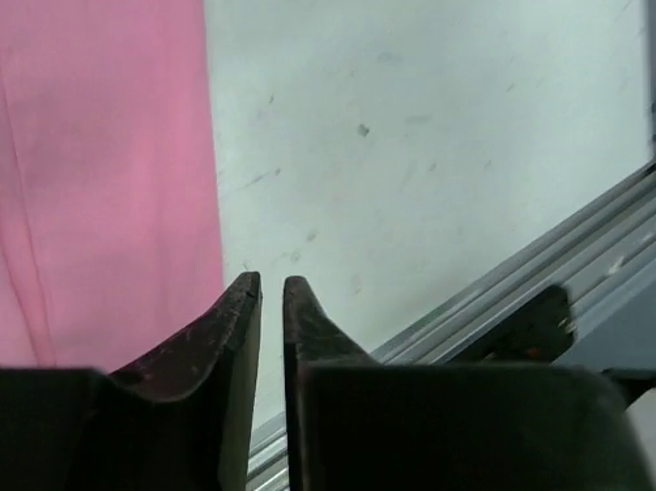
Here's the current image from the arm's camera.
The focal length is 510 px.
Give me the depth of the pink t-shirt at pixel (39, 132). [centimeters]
22.7 cm
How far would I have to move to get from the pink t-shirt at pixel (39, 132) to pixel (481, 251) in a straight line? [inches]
12.1 in
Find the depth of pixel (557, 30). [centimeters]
36.8 cm
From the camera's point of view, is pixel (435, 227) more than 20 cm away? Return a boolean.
True
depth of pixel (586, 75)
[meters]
0.396 m
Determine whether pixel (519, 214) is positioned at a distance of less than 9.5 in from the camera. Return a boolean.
False
